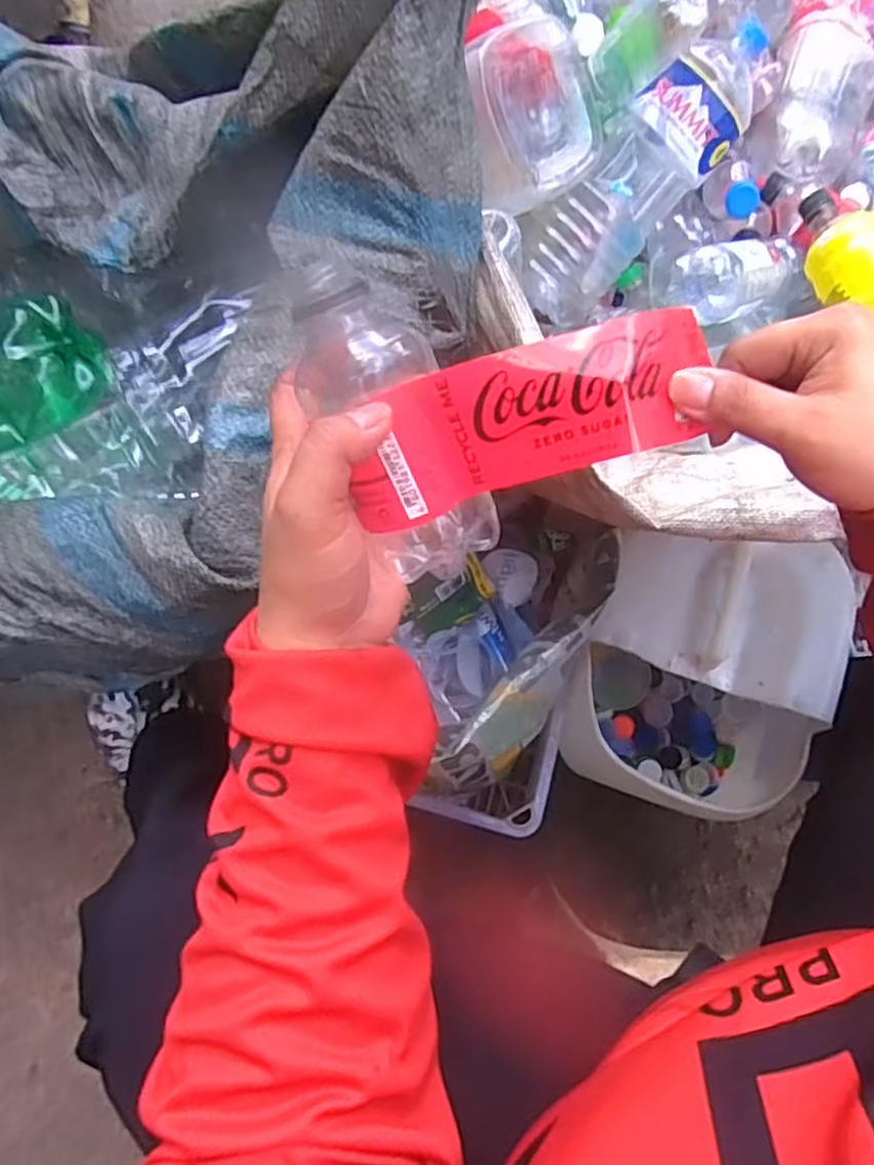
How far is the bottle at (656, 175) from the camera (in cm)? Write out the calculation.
Opposite edges: (752, 22), (530, 305)
Real size ≈ 35.5 cm
Size in the image = √((752 − 530)² + (305 − 22)²) = 360 px
Focal length ≈ 730 px
Depth = focal length × real size ÷ size in the image = 730 × 35.5 ÷ 360 = 72.0 cm
